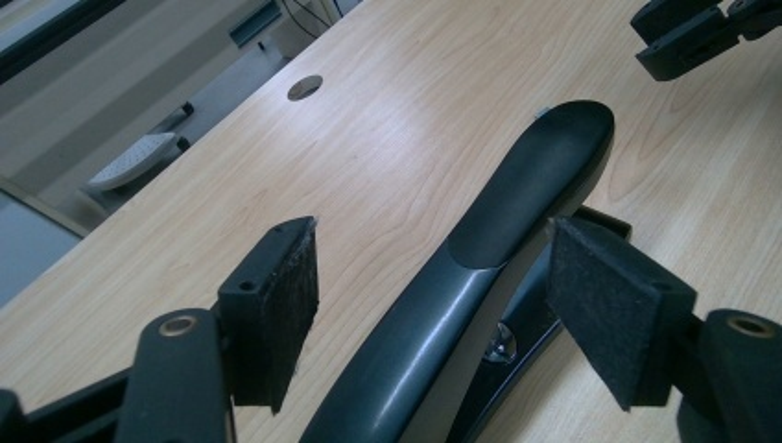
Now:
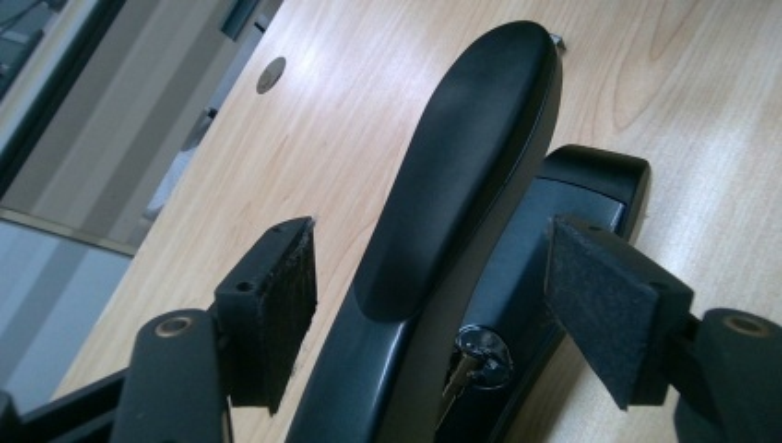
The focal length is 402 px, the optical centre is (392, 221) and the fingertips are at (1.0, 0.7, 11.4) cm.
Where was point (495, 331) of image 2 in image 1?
[504, 325]
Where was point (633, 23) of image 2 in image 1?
[629, 131]
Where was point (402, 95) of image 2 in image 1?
[437, 134]
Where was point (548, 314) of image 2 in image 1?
[550, 315]
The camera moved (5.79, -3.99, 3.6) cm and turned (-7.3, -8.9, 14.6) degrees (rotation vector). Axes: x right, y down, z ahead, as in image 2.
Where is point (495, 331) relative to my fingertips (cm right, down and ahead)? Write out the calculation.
In image 1: (504, 325)
Lens distortion: small
Without the rotation = (504, 325) rotated by (7.3, 8.9, -14.6) degrees = (589, 236)
Shift in y = 236 − 331 = -95 px
Pixels from centre = 236 − 221 = 15 px
Depth = (focal length × move down − pixels from centre × move ahead) ÷ shift = (402 × (-3.99) − 15 × 3.6) ÷ (-95) = (-1603.98 − 54) ÷ (-95) = -1657.98 ÷ (-95) = 17.5 cm
Right of the camera = (x − centre x) × depth ÷ focal length = (495 − 392) × 17.5 ÷ 402 = 4.5 cm
Down from the camera = (y − centre y) × depth ÷ focal length = (331 − 221) × 17.5 ÷ 402 = 4.8 cm
From the fingertips = (right, down, depth) − fingertips = (4.5, 4.8, 17.5) − (1.0, 0.7, 11.4) = (3.5, 4.1, 6.1) cm
Would the fingertips close on that exact spot? no
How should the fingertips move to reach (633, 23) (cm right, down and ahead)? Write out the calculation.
In image 1: (629, 131)
Lens distortion: small
Without the rotation = (629, 131) rotated by (7.3, 8.9, -14.6) degrees = (693, -14)
Shift in x = 693 − 633 = 60 px
Pixels from centre = 693 − 392 = 301 px
Depth = (focal length × move right − pixels from centre × move ahead) ÷ shift = (402 × 5.79 − 301 × 3.6) ÷ 60 = (2327.58 − 1083.6) ÷ 60 = 1243.98 ÷ 60 = 20.7 cm
Right of the camera ≈ 12.5 cm
Down from the camera ≈ -10.3 cm
From the fingertips = (right, down, depth) − fingertips = (12.5, -10.3, 20.7) − (1.0, 0.7, 11.4) = (11.5, -11.0, 9.3) cm
Would the fingertips close on that exact spot? no
